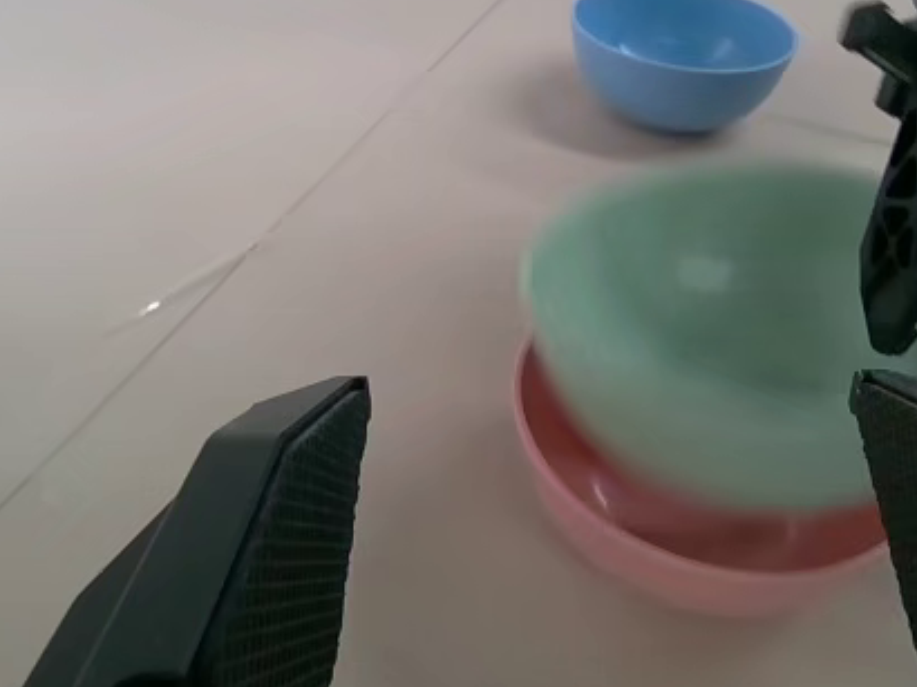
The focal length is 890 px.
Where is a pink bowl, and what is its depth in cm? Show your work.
Location: (678, 562)
Opposite edges: (521, 439), (834, 583)
Apparent size = √((834 − 521)² + (583 − 439)²) = 345 px
Physical size ≈ 9.1 cm
Depth = focal length × physical size / apparent size = 890 × 9.1 / 345 = 23.5 cm
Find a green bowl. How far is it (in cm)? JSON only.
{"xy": [694, 298], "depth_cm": 31.2}
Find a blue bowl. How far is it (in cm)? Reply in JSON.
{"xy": [645, 63], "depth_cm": 46.7}
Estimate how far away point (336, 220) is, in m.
0.433
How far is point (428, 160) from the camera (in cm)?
48.0
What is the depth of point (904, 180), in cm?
24.7
